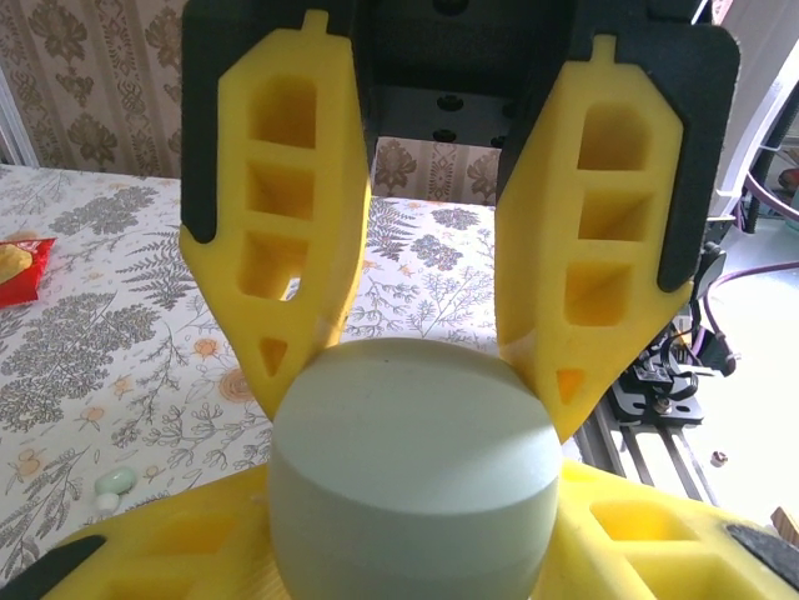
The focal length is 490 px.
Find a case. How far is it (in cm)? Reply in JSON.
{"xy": [412, 488], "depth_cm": 5.6}
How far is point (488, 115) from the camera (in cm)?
11.9
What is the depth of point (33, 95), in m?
0.646
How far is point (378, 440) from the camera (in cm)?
6.2
